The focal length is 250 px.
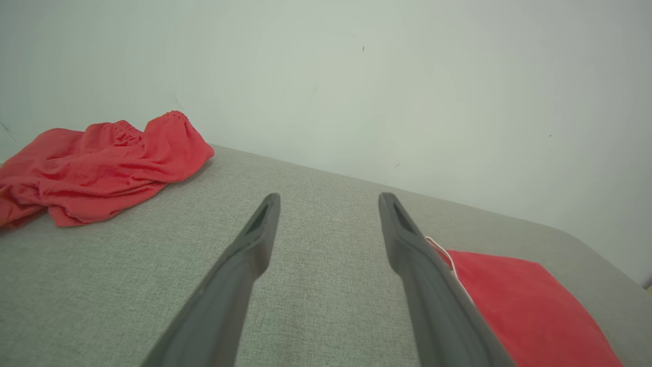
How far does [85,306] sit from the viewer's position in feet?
0.557

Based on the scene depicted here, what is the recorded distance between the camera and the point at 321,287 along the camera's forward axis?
0.765 ft

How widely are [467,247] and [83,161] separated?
0.489 metres

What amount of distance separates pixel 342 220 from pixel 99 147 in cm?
34.7

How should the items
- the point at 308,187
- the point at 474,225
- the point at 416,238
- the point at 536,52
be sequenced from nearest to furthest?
1. the point at 416,238
2. the point at 308,187
3. the point at 474,225
4. the point at 536,52

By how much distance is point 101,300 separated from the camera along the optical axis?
0.577 feet

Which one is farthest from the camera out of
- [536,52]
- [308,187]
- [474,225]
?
[536,52]

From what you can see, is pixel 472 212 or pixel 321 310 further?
pixel 472 212

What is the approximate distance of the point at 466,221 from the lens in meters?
0.442

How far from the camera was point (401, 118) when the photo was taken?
629 mm

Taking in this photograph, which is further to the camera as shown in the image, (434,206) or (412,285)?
(434,206)

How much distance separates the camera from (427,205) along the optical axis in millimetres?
465

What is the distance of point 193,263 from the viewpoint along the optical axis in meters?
0.220

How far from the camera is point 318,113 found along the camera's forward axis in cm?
62.3

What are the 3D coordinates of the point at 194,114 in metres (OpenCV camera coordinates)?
(-0.339, -0.205, 0.622)

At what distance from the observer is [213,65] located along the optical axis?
57.2 centimetres

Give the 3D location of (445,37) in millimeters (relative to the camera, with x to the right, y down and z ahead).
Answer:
(270, -358, 549)

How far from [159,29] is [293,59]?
0.311 meters

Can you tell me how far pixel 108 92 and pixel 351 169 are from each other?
2.156ft

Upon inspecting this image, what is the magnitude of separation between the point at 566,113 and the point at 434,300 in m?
0.856

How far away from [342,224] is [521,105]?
0.621 meters

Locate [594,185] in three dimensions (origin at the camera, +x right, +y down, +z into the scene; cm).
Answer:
(81.6, -2.8, 71.5)

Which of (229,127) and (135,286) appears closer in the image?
(135,286)
